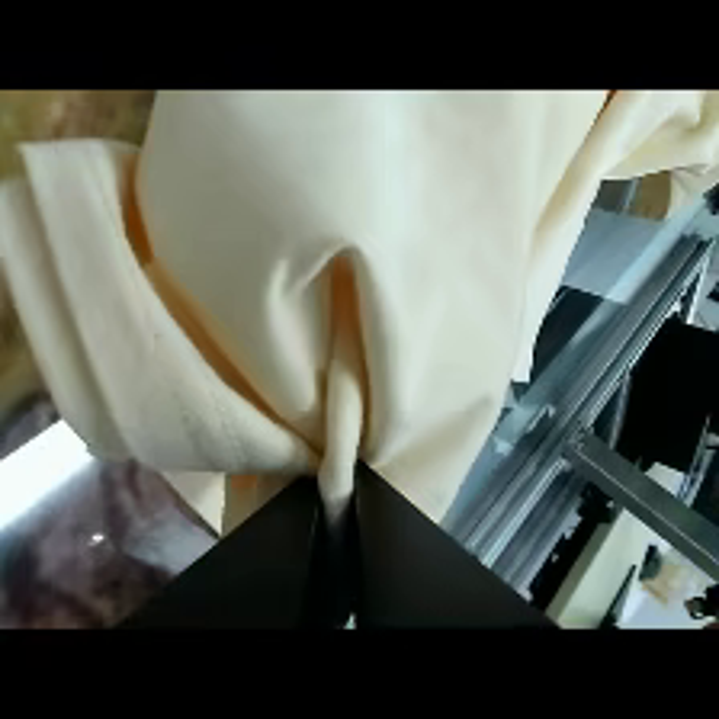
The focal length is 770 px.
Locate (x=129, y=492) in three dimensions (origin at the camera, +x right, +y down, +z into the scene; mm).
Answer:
(-66, 39, 247)

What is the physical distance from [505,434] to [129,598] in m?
0.334

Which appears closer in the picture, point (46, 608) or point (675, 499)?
point (46, 608)

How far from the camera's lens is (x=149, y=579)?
0.270m

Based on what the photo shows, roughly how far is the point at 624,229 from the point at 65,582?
50.1 centimetres

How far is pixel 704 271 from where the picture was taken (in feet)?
2.758

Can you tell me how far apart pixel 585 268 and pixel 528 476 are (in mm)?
164

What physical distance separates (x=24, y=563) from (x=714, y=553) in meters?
0.463

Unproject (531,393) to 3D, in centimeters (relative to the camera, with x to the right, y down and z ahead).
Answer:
(13.9, 1.5, 54.5)

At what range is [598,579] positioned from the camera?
88.5cm

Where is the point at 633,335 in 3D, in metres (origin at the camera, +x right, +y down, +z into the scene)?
(0.273, -0.033, 0.704)

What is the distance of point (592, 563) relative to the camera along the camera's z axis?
2.605 ft

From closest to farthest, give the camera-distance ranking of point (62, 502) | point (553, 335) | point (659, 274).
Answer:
point (62, 502) < point (553, 335) < point (659, 274)

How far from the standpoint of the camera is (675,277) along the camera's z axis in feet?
2.530

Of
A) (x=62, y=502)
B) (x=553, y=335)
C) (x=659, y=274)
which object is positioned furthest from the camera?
(x=659, y=274)

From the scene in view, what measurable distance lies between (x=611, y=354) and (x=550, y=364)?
15.9 centimetres

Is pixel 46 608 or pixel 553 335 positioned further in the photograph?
pixel 553 335

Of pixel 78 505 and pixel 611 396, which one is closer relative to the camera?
pixel 78 505

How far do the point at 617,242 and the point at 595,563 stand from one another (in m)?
0.370

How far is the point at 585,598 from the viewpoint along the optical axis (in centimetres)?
86.3

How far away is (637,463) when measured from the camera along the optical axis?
78.0cm

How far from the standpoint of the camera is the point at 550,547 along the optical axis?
70.5 centimetres

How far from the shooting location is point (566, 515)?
721mm
